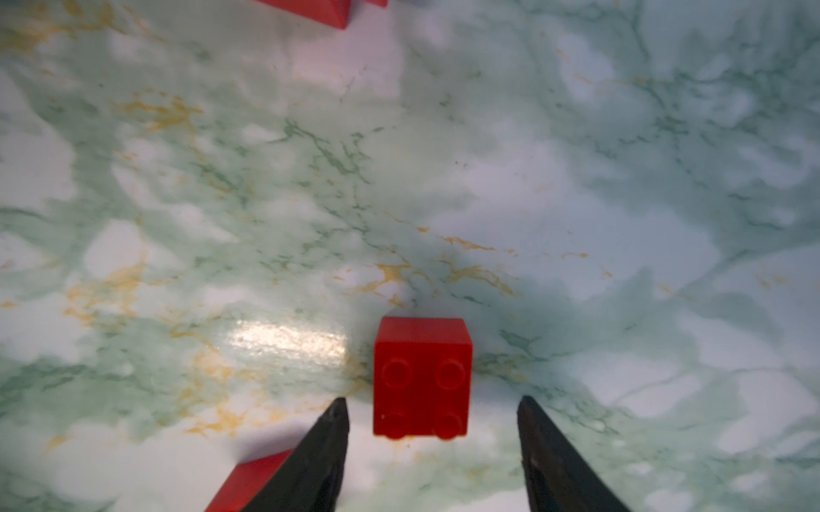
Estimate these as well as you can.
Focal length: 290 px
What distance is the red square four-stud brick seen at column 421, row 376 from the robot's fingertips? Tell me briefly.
Roughly 14 mm.

